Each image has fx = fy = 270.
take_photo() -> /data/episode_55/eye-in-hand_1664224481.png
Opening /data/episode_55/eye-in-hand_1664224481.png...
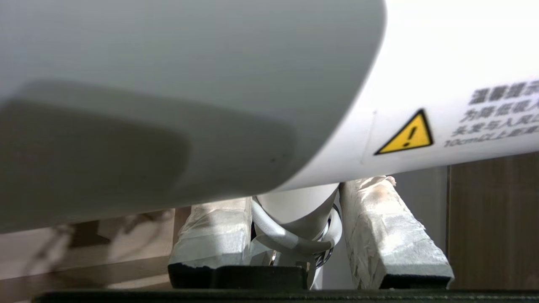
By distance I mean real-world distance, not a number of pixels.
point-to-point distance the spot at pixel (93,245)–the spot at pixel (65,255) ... 2.1 in
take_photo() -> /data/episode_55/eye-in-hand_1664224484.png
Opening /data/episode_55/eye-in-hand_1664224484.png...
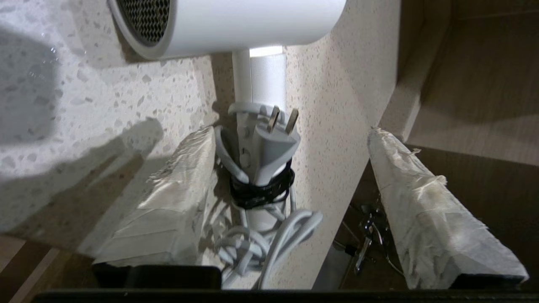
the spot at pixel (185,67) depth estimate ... 6.8 in
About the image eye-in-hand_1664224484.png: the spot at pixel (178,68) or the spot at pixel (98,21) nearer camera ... the spot at pixel (98,21)
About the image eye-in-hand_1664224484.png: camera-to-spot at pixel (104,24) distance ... 5.2 in
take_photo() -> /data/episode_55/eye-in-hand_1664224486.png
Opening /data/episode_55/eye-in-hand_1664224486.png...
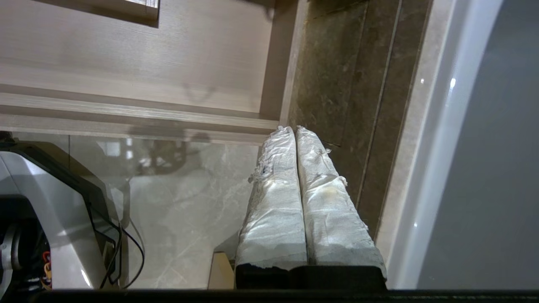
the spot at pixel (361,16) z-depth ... 20.2 in
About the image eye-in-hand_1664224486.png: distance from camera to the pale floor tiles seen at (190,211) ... 36.1 in
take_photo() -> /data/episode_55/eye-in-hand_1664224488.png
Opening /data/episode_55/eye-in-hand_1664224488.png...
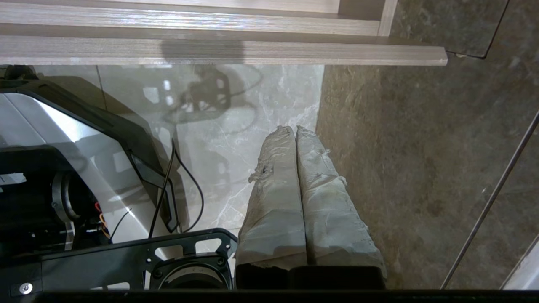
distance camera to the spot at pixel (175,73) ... 25.2 in
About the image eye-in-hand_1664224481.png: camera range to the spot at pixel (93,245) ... 24.3 in
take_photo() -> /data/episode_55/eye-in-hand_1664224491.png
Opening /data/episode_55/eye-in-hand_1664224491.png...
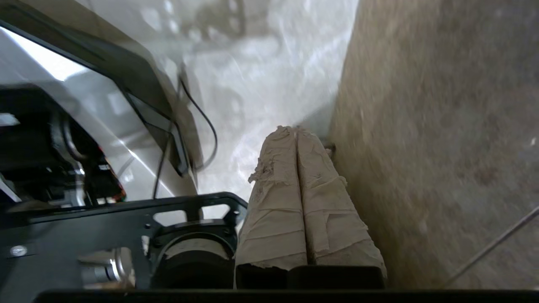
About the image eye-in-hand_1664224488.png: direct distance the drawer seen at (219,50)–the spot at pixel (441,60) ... 9.5 in
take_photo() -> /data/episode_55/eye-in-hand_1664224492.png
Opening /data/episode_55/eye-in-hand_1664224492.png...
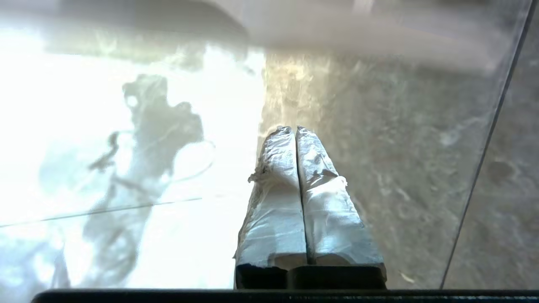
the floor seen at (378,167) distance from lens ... 12.1 in
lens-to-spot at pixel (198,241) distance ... 23.6 in
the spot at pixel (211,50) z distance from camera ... 18.9 in
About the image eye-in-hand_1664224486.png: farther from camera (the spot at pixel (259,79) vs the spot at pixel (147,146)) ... the spot at pixel (147,146)
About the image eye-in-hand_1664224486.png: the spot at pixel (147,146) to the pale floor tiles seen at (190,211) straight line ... 10.2 in
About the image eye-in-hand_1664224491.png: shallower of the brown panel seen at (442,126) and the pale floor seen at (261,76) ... the brown panel
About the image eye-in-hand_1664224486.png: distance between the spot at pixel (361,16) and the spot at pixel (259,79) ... 9.6 in
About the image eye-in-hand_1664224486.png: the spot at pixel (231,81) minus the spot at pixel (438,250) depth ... 5.4 in
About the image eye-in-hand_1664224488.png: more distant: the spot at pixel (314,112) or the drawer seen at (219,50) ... the spot at pixel (314,112)
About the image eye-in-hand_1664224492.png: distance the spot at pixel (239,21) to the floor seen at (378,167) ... 14.2 in
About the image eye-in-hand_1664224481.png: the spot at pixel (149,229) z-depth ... 27.3 in
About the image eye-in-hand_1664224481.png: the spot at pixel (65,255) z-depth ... 23.0 in
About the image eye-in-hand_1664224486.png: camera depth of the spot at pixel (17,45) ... 17.3 in
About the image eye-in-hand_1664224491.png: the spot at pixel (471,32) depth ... 13.8 in
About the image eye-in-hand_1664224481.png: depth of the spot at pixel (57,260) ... 22.7 in
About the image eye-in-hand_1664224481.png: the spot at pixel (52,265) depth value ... 22.5 in
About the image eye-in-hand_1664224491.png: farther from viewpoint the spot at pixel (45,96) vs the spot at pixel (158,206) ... the spot at pixel (45,96)
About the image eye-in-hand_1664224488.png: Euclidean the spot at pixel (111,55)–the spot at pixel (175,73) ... 17.5 in
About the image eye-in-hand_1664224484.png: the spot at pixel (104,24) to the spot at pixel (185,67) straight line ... 1.9 in
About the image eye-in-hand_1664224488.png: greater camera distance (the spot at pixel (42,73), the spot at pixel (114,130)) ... the spot at pixel (42,73)
